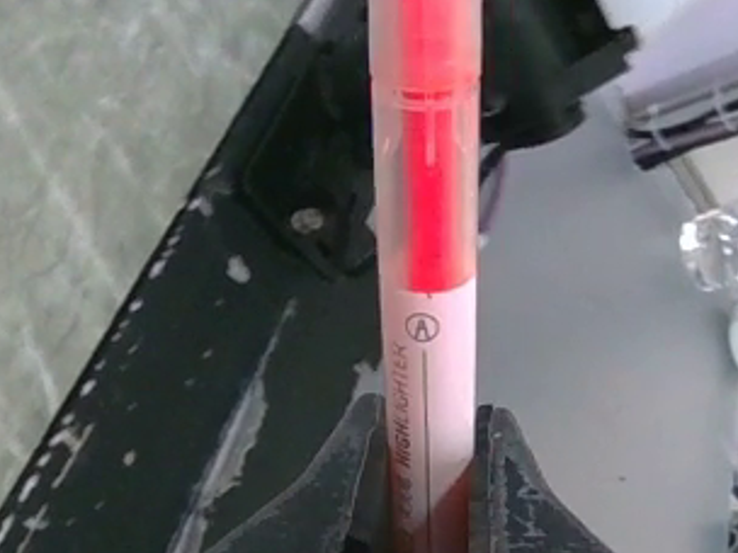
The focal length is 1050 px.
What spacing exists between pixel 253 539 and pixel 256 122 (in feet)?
1.348

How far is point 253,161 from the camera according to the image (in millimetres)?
478

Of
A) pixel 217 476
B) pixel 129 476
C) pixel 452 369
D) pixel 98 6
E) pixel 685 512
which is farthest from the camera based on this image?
pixel 685 512

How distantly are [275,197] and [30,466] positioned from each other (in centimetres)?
16.9

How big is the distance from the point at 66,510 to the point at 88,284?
8.4 cm

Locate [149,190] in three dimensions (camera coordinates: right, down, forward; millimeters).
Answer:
(-87, -35, 439)

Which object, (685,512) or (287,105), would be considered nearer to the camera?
(287,105)

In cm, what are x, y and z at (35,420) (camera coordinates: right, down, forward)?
(-11.3, 5.0, 37.2)

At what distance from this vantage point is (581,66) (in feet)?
1.470

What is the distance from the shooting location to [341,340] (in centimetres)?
49.3

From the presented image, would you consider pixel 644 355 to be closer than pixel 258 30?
No

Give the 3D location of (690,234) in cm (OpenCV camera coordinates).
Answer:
(26.8, -3.5, 84.7)

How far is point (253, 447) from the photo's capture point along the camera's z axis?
436 millimetres

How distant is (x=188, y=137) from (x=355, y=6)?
16.2 cm

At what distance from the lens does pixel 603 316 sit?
0.703m

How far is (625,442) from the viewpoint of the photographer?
0.681 metres

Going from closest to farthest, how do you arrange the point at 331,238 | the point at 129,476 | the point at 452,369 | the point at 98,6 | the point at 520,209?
the point at 452,369 → the point at 129,476 → the point at 98,6 → the point at 331,238 → the point at 520,209

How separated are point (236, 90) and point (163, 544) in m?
0.209

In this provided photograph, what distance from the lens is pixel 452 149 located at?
0.314 ft

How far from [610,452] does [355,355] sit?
0.796 ft

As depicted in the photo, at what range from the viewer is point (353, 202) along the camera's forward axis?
0.519 m

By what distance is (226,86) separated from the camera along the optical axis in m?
0.488

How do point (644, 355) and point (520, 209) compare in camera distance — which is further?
point (644, 355)
